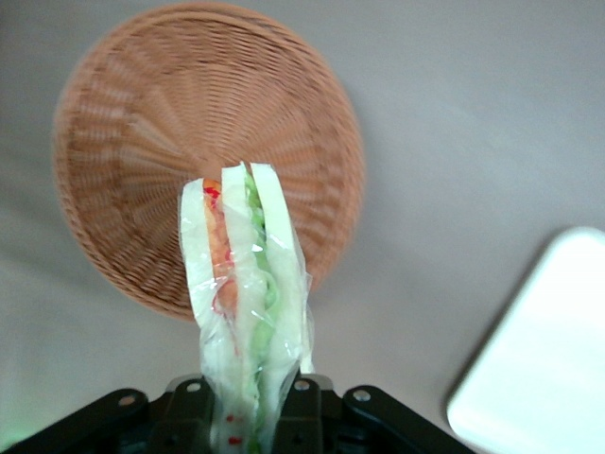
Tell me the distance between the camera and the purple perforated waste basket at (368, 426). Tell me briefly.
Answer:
I can't see the purple perforated waste basket here.
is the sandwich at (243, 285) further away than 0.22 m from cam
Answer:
No.
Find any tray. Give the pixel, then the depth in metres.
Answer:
(539, 359), 0.393 m
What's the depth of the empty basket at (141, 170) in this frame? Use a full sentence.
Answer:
The distance from the camera to the empty basket at (141, 170) is 0.387 m.
